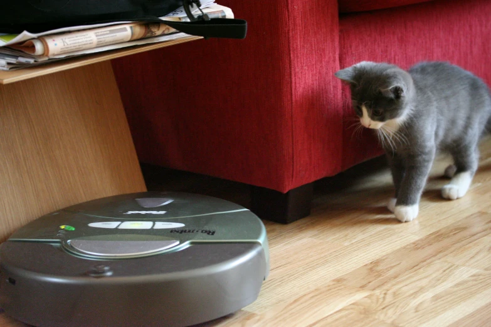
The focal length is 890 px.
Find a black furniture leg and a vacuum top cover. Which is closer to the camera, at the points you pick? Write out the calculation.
Black furniture leg: pixel (282, 203), depth ≈ 135.0 cm
Vacuum top cover: pixel (144, 225), depth ≈ 111.6 cm
Comparison: 111.6 < 135.0
Closer to the camera: vacuum top cover
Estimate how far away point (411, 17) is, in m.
1.433
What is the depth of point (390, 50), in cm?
142.4
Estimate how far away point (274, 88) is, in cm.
126.7
